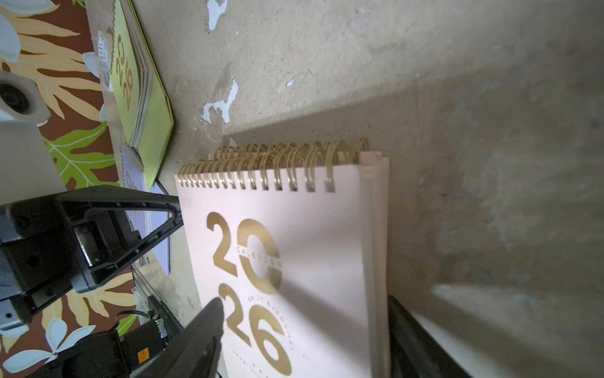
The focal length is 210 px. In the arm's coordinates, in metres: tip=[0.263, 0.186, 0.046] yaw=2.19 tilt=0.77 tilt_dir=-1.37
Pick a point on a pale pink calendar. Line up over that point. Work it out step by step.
Pale pink calendar: at (294, 249)
Where the gripper would land: (301, 309)
Gap right in the picture ≈ 0.000 m
Gap up in the picture ≈ 0.029 m
Picture right, in the arm's axes = (cos(yaw), sin(yaw)) = (cos(2.19), sin(2.19)) = (-0.580, 0.814)
Picture up, in the arm's axes = (-sin(yaw), cos(yaw)) = (-0.814, -0.580)
Move = gap right × picture right + gap up × picture up = 0.000 × (-0.580, 0.814) + 0.029 × (-0.814, -0.580) = (-0.024, -0.017) m
New position = tip + move = (0.263, 0.186) + (-0.024, -0.017) = (0.239, 0.169) m
Distance to move = √((-0.024)² + (-0.017)²) = 0.029 m
Lined up to begin with (within 0.02 m)? 0.029 ≥ 0.02, so no
